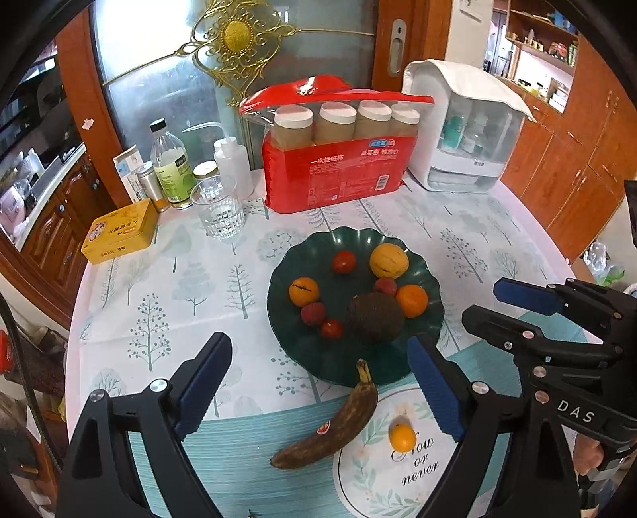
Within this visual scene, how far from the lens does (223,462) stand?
0.211 metres

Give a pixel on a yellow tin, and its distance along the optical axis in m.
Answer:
(122, 231), 0.361 m

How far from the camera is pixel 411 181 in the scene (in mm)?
516

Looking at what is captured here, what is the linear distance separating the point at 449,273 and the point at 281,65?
1.723 feet

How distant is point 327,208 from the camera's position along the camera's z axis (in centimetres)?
45.5

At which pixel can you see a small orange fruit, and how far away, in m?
(402, 437), 0.214 m

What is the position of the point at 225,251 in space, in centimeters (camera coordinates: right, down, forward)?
(-15.4, -3.1, 39.2)

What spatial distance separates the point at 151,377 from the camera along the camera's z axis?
264 mm

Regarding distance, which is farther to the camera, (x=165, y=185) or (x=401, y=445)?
(x=165, y=185)

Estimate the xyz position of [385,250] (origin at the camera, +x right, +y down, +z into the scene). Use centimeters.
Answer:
(9.4, -2.8, 33.0)

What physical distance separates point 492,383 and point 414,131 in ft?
1.414

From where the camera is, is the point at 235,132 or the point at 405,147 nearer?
the point at 405,147

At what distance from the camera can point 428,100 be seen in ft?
1.081

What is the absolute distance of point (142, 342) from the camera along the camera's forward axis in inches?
11.40

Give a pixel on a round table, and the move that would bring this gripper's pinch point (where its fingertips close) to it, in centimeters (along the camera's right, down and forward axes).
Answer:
(120, 287), offset (-36.4, -0.3, 21.3)

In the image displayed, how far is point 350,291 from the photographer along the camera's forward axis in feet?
1.130

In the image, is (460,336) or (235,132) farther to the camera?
(235,132)

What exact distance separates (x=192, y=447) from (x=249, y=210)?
1.347ft

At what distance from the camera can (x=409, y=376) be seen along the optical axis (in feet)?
0.919

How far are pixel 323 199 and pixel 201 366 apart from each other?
0.394 metres

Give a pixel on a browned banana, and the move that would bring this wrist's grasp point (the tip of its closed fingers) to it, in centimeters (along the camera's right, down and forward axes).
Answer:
[335,426], offset (1.9, 13.0, 8.8)

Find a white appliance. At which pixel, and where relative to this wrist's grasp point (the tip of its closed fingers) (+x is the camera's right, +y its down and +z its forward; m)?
[466, 131], offset (0.318, -0.329, 0.258)

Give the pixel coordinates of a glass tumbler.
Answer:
[219,211]
